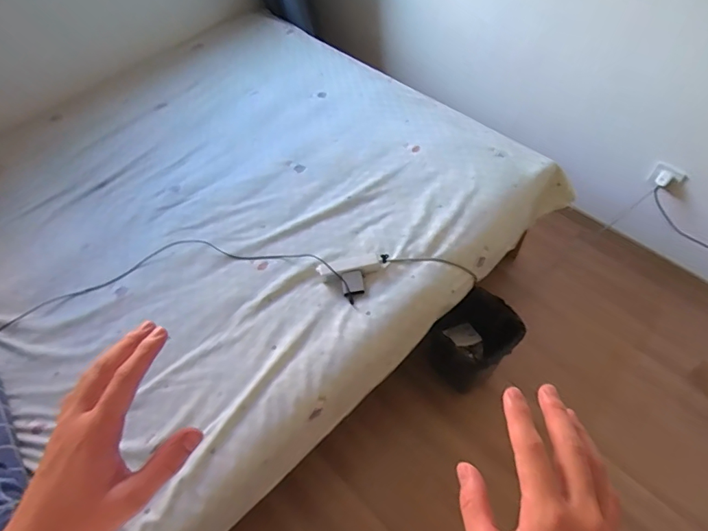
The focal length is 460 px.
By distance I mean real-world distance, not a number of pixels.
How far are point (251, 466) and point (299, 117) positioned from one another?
3.853 ft

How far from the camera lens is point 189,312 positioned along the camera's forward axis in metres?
1.164

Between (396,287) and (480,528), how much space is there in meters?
0.904

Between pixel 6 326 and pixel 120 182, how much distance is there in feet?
1.748

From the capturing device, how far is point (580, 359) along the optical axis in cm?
160.7

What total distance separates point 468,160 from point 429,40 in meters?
0.756

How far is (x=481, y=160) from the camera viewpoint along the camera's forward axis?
1478 millimetres

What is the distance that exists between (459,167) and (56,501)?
135.7cm

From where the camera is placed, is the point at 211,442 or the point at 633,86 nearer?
the point at 211,442

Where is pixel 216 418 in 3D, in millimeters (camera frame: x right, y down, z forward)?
(-295, 329, 995)

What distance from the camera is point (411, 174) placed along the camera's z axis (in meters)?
1.429

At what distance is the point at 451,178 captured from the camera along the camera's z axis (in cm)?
141.5

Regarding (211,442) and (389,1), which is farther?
(389,1)

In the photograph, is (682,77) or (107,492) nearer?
(107,492)

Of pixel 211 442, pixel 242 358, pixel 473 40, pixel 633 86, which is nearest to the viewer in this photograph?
pixel 211 442

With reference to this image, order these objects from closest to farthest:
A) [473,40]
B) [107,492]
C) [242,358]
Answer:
[107,492]
[242,358]
[473,40]

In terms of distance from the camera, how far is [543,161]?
4.819 ft

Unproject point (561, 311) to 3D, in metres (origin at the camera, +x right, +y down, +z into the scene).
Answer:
(0.765, 0.168, 1.709)

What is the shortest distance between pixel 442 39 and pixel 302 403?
5.214 feet

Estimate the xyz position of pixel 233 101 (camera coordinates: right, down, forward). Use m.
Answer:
(-0.456, -0.620, 1.756)

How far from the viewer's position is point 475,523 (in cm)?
29.9

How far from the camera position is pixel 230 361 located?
1075 millimetres

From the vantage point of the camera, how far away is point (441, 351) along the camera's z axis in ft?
4.952
